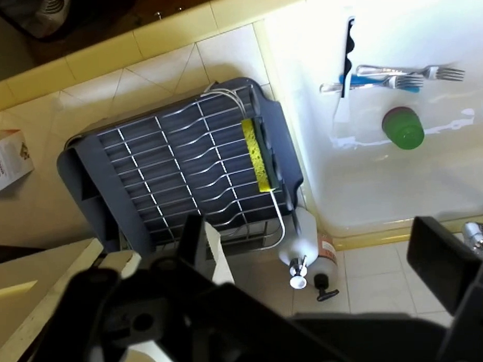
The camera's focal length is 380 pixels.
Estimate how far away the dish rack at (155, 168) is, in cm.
71.8
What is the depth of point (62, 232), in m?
0.962
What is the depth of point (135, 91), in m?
0.750
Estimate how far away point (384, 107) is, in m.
0.864
